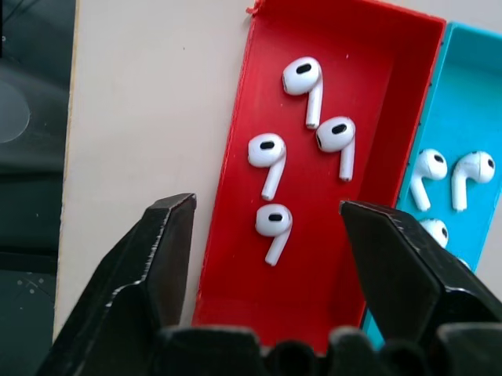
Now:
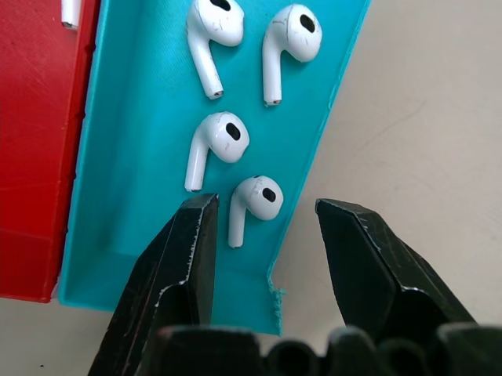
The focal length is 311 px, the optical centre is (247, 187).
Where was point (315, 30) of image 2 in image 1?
[493, 167]
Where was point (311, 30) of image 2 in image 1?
[492, 167]
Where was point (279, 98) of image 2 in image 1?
[466, 207]
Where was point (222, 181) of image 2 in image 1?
hidden
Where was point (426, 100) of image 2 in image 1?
out of view
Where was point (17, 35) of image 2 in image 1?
[307, 184]
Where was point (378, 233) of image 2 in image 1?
on the gripper
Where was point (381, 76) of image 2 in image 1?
out of view
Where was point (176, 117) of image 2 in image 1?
hidden
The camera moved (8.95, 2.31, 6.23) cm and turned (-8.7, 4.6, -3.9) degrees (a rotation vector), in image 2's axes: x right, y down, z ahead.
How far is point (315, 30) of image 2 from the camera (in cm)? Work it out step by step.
Match in image 1: (493, 167)
Lens distortion: small
Without the rotation = (493, 167) rotated by (8.7, -4.6, 3.9) degrees = (461, 137)
Disparity in x = 461 - 315 = 146 px
Pixels from centre = 461 - 247 = 214 px
Depth = (focal length * move right - pixels from centre * move ahead) / disparity = (311 * 8.95 - 214 * 6.23) / 146 = (2783.45 - 1333.22) / 146 = 1450.23 / 146 = 9.9 cm
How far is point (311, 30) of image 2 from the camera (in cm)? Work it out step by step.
Match in image 1: (492, 167)
Lens distortion: small
Without the rotation = (492, 167) rotated by (8.7, -4.6, 3.9) degrees = (460, 137)
Disparity in x = 460 - 311 = 149 px
Pixels from centre = 460 - 247 = 213 px
Depth = (focal length * move right - pixels from centre * move ahead) / disparity = (311 * 8.95 - 213 * 6.23) / 149 = (2783.45 - 1326.99) / 149 = 1456.46 / 149 = 9.8 cm
